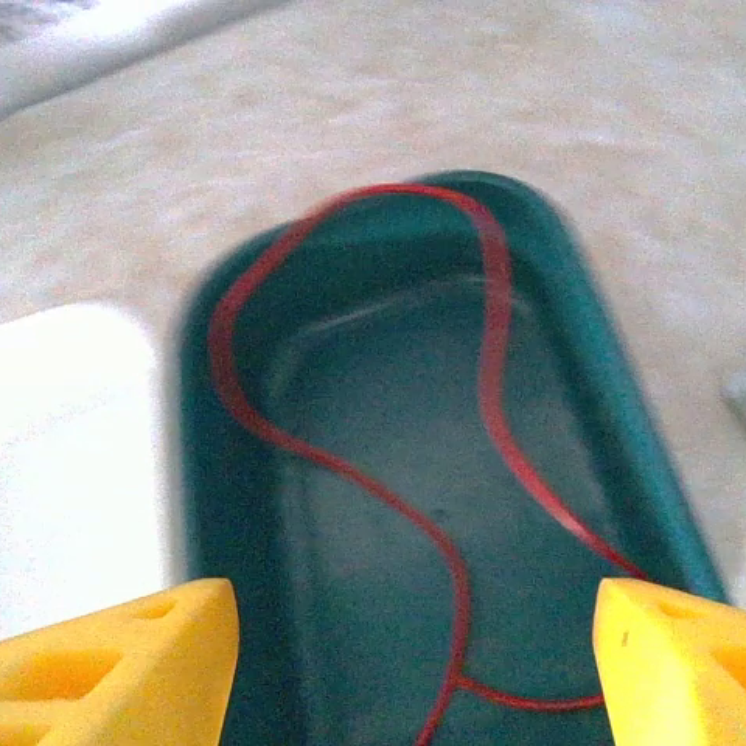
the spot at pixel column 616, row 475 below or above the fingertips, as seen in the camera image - Above.
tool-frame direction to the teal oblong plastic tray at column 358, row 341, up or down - Down.
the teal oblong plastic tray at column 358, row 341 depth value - 30 cm.
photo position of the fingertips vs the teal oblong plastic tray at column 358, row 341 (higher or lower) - Lower.
